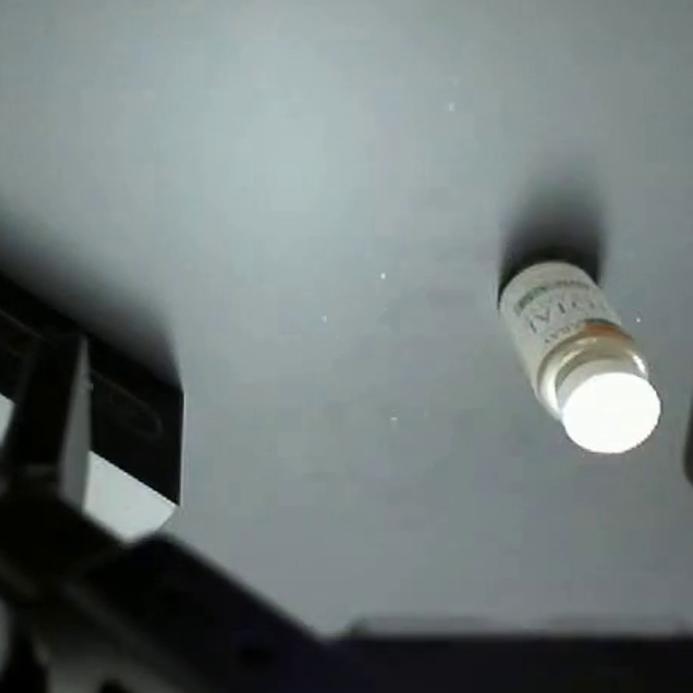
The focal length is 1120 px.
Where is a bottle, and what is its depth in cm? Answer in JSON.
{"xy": [584, 365], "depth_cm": 49.3}
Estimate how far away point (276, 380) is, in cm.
61.4
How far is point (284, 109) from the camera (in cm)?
54.8
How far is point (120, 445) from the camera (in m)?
0.535
